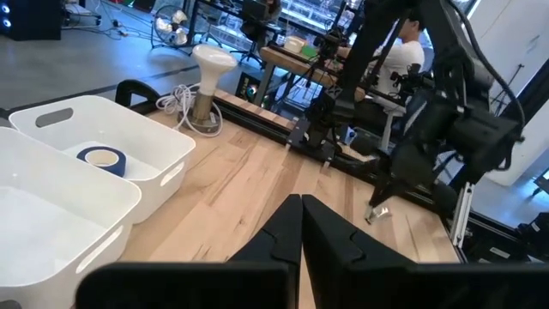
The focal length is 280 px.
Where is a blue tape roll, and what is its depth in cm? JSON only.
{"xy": [105, 158], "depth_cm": 40.2}
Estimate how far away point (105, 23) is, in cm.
365.3
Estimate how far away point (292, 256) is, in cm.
6.1
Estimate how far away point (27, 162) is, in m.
0.321
